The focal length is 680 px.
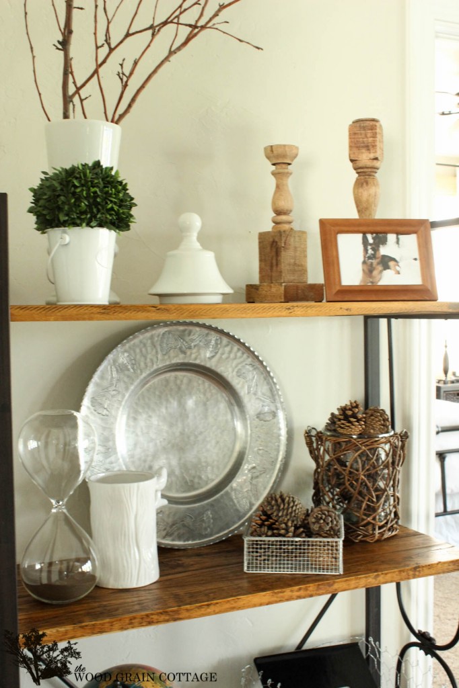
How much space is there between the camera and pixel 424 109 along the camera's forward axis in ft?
4.54

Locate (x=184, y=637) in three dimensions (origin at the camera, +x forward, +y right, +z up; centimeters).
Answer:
(126, -8, -55)

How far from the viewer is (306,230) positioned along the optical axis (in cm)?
132

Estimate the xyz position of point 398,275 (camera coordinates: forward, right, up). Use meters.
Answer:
(1.17, 0.29, 0.12)

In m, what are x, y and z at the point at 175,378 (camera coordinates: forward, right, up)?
(1.21, -0.10, -0.06)

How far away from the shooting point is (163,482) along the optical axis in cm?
109

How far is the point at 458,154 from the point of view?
5195 mm

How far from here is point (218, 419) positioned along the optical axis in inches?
48.5

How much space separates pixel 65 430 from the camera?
3.14 feet

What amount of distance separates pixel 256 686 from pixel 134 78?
1141 millimetres

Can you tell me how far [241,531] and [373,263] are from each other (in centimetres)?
53

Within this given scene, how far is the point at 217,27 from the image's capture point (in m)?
1.23

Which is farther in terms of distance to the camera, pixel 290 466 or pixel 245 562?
pixel 290 466

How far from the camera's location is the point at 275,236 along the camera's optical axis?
3.79ft

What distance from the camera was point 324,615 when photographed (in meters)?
1.38

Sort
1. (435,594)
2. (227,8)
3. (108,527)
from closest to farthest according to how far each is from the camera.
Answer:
(108,527)
(227,8)
(435,594)

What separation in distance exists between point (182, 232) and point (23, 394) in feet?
1.24

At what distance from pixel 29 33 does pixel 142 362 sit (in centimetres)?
57

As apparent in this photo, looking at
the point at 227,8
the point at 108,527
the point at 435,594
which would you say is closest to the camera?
the point at 108,527

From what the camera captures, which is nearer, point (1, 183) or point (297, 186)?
point (1, 183)

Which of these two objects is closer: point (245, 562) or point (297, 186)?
point (245, 562)

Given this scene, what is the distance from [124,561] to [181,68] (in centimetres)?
84

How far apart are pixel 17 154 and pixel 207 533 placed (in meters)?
0.72
